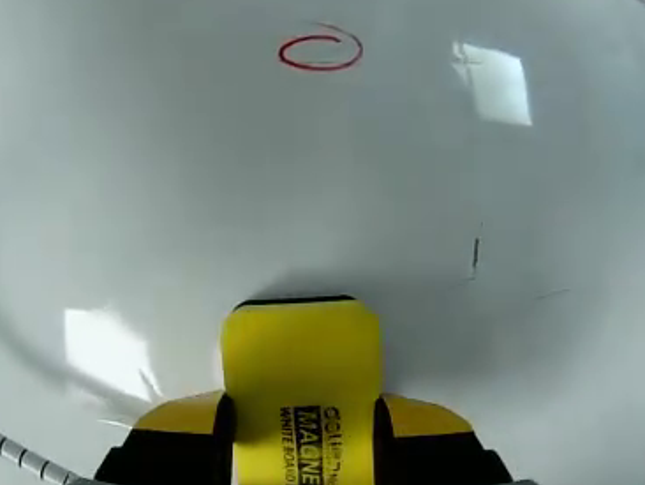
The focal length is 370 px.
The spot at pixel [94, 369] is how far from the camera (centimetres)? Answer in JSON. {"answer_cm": 12.7}
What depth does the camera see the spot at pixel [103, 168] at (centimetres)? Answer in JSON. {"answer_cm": 13.3}
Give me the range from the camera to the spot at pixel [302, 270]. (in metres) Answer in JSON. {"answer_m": 0.139}
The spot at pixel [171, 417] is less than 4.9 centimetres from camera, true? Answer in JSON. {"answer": false}
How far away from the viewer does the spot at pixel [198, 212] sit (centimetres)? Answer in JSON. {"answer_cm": 13.6}
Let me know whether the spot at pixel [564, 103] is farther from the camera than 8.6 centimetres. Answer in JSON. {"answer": true}
